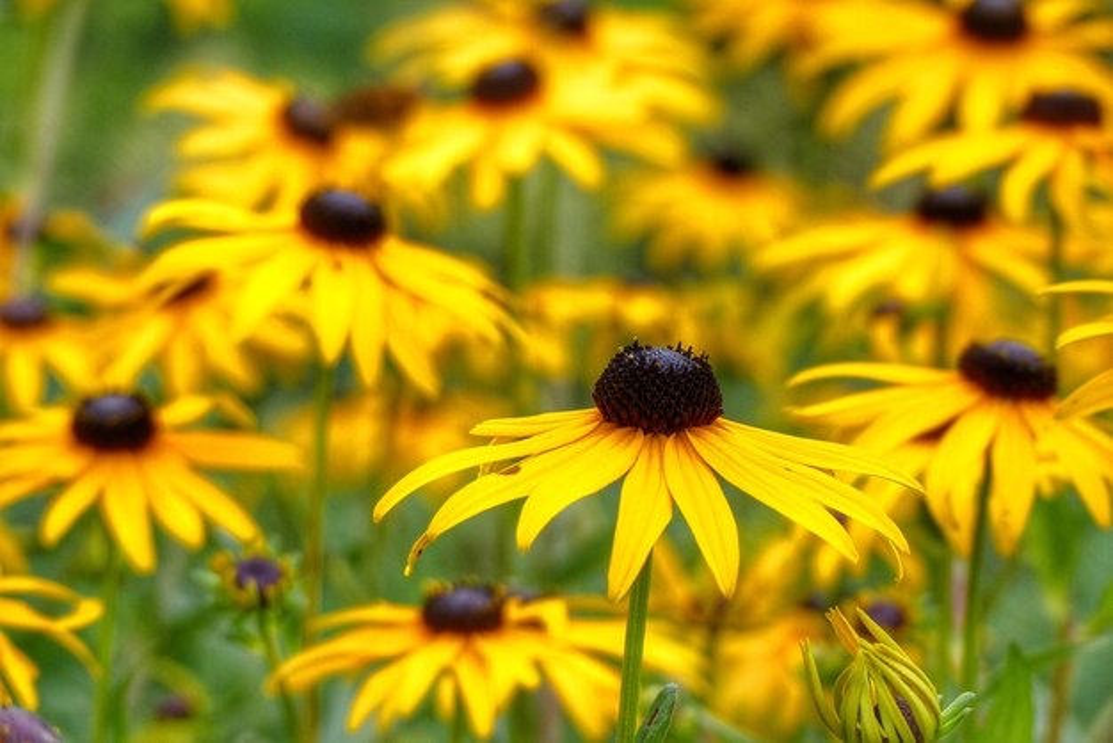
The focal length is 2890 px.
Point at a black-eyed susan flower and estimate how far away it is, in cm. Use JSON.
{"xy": [653, 470], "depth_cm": 38.4}
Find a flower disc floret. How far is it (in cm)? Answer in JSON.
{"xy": [658, 390], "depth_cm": 39.5}
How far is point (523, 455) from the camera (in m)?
0.39
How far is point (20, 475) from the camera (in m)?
0.49
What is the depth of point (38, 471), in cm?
49.1
